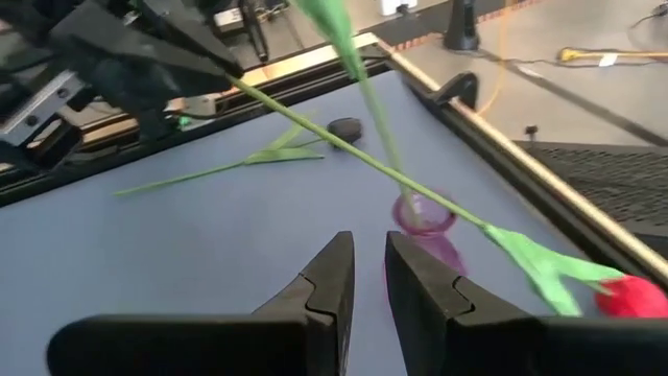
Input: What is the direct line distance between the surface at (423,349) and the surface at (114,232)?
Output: The 3D distance between the surface at (423,349) and the surface at (114,232) comes to 44.0 cm.
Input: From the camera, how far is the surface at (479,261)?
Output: The camera sees the surface at (479,261) at a depth of 29.0 cm.
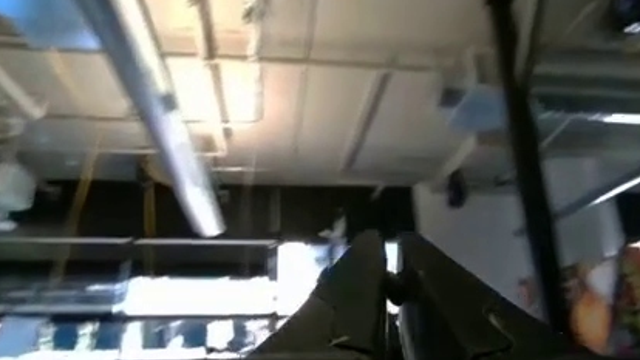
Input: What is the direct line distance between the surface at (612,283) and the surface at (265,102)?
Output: The 3D distance between the surface at (612,283) and the surface at (265,102) comes to 261.3 cm.
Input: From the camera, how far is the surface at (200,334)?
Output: The camera sees the surface at (200,334) at a depth of 451.7 cm.
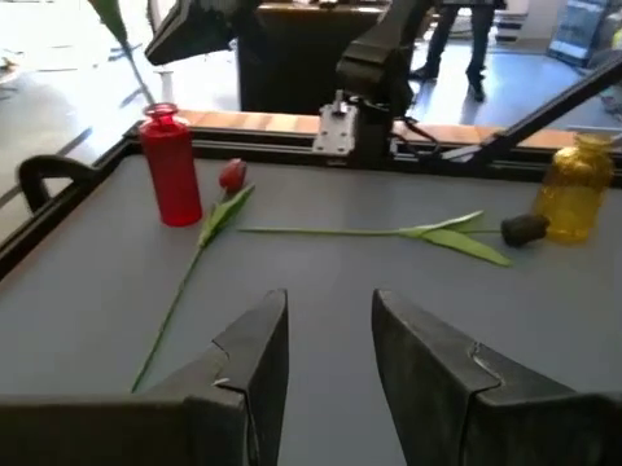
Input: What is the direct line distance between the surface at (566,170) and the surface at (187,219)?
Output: The 3D distance between the surface at (566,170) and the surface at (187,219) comes to 41.5 cm.
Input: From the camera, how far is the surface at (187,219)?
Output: The camera sees the surface at (187,219) at a depth of 48.2 cm.
